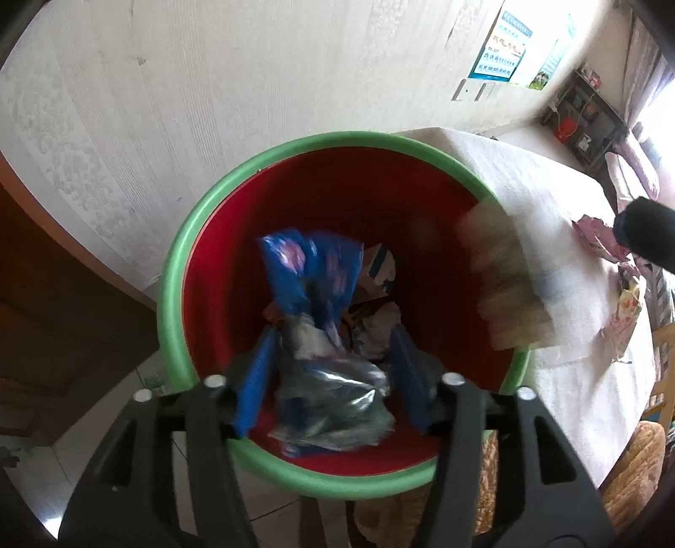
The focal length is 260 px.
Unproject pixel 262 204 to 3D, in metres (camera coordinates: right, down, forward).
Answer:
(-0.057, -0.048, 0.190)

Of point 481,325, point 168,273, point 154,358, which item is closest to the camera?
point 168,273

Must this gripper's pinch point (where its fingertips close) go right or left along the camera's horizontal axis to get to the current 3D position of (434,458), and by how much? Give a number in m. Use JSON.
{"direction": "right", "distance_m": 0.052}

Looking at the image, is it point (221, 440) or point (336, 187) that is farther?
point (336, 187)

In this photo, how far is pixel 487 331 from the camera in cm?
17.3

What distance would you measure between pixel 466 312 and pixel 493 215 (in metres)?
0.09

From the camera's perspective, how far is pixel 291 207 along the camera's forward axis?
8.55 inches

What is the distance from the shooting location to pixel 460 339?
0.664ft

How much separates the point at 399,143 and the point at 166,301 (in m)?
0.19

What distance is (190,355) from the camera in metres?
0.10

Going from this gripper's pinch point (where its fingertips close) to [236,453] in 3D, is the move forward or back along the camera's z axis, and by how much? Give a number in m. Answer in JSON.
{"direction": "back", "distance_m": 0.049}

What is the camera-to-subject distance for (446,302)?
23.0 cm

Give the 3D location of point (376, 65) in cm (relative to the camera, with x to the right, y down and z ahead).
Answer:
(7.4, -37.2, 37.0)

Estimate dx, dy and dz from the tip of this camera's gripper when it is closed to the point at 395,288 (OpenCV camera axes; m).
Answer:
(0.068, -0.008, 0.165)

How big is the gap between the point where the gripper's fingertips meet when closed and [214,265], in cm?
9.6

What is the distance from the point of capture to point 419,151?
18.3 cm

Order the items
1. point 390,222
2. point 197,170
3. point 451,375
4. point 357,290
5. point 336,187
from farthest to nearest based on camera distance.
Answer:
point 197,170, point 357,290, point 390,222, point 336,187, point 451,375

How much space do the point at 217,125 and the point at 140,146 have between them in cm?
11.8

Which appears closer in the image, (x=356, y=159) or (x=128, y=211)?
(x=356, y=159)

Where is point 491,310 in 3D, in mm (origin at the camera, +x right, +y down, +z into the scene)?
(122, 35, 176)

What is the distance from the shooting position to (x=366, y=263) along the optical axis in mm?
282

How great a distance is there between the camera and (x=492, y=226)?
17.2 cm

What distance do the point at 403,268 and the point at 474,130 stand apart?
100.9 cm

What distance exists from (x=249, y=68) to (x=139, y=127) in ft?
0.54

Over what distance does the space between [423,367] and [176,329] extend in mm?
109

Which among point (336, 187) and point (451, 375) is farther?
point (336, 187)

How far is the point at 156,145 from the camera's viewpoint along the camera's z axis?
0.861 feet
